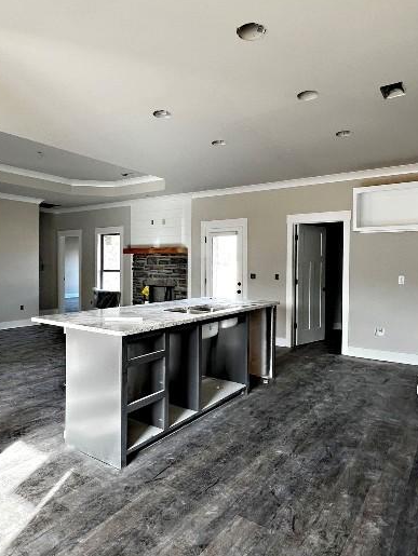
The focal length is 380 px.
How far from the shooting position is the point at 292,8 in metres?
1.88

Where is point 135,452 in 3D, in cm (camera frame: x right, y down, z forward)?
(-51, 121, 266)

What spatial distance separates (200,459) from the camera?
8.61 feet

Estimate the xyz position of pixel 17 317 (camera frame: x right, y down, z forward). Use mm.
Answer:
(-3799, 785, 7587)

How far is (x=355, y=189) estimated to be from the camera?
5.20 metres

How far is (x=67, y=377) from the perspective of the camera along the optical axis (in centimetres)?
283

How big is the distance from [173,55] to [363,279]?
4.05m

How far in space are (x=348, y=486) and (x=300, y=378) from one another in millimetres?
2124

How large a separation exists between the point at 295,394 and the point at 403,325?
2111 mm

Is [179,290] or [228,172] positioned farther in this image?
[179,290]

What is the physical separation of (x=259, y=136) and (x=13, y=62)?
2.28m

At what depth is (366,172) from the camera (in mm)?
5176

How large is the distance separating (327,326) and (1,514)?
20.5 feet

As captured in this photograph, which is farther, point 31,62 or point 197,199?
point 197,199

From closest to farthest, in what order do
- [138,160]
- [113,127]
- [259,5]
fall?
[259,5] < [113,127] < [138,160]

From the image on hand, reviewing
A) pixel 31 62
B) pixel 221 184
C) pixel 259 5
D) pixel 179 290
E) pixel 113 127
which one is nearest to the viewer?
pixel 259 5

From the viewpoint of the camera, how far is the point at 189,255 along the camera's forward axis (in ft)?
23.2

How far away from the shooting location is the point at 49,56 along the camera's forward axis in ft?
7.77

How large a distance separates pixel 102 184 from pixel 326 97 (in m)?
5.17

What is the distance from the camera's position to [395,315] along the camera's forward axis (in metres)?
5.10

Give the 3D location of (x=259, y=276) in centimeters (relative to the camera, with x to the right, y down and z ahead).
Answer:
(83, -2, 623)

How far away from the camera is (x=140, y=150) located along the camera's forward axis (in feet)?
14.3

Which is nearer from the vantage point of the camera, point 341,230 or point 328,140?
point 328,140
